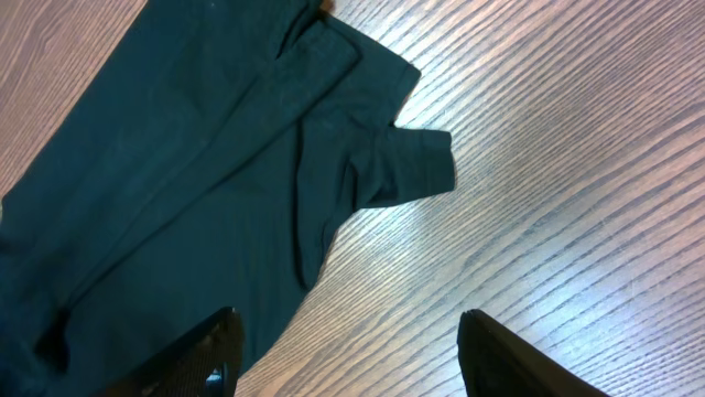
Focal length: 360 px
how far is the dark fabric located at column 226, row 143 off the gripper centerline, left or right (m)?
left 0.100 metres
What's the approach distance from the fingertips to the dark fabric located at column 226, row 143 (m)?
0.204 metres
